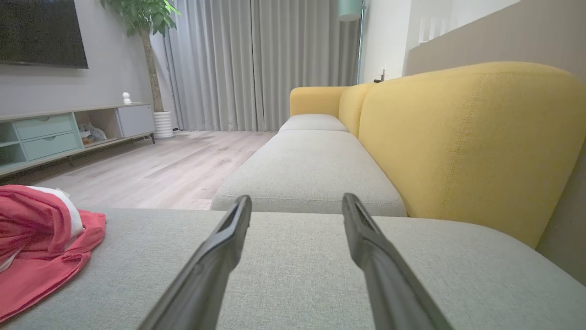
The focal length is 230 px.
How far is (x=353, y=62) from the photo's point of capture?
3.228 m

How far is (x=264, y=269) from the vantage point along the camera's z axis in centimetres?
29.6

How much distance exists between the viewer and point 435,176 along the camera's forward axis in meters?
0.564

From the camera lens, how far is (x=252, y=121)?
3.635 metres

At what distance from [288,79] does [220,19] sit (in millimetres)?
1260

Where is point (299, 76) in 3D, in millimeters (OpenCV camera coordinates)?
(86, -1585, 3352)

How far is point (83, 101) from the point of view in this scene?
2220mm

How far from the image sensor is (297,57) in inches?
128.62

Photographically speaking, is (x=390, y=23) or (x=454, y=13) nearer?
(x=454, y=13)

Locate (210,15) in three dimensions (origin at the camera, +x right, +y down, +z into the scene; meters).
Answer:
(-1.179, -2.398, 3.161)

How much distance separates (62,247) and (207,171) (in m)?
1.583

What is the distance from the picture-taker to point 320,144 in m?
1.075

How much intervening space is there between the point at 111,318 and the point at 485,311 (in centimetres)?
40.7

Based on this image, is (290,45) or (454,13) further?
(290,45)

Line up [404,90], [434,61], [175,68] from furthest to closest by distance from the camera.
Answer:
[175,68] → [434,61] → [404,90]

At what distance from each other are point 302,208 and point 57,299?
473 millimetres

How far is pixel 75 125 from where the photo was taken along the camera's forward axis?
1.834 meters

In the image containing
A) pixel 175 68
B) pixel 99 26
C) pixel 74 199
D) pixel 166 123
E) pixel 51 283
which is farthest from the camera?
pixel 175 68

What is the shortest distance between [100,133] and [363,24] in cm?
334.4

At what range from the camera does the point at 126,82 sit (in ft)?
8.950

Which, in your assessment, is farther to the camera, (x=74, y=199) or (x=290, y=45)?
(x=290, y=45)

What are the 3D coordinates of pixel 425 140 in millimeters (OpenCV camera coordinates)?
(361, -119, 615)
